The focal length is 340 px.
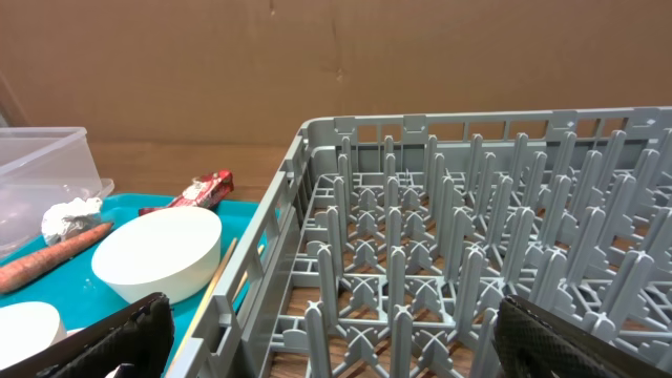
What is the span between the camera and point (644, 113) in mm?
416

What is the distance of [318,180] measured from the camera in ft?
1.564

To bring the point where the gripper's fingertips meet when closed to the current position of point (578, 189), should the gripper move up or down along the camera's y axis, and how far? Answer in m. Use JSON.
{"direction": "up", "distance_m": 0.033}

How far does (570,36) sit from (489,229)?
0.334 m

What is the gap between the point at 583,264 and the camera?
0.948ft

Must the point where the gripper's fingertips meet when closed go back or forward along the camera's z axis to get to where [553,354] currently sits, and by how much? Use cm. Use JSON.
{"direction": "back", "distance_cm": 2.4}

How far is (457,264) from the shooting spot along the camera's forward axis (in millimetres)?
301

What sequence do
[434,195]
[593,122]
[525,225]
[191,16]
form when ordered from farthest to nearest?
[191,16] > [593,122] > [434,195] > [525,225]

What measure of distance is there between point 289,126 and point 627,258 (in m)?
0.520

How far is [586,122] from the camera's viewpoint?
43.3 centimetres

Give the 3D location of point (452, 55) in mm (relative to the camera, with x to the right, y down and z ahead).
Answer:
(181, -201, 515)

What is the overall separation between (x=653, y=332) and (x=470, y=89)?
0.386 metres

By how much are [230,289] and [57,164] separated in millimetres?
397

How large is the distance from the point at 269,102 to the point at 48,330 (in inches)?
19.13

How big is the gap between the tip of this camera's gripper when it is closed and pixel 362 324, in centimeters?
19.4

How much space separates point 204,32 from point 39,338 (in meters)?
0.528

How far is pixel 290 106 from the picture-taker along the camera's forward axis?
2.014 feet

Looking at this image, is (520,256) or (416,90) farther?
(416,90)

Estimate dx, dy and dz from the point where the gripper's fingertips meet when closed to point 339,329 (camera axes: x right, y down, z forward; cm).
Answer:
(0.6, 7.8, 17.6)

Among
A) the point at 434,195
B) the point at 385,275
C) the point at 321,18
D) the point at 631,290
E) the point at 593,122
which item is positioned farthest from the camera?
the point at 321,18

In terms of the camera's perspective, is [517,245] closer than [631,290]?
No

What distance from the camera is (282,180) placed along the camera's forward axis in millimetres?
329

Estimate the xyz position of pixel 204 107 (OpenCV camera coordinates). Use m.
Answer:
(-0.249, -0.154, 0.656)

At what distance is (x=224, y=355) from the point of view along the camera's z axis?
197 millimetres

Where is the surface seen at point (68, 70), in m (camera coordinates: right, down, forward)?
(-0.539, -0.238, 0.688)

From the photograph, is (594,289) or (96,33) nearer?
(594,289)

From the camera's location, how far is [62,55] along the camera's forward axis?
674mm
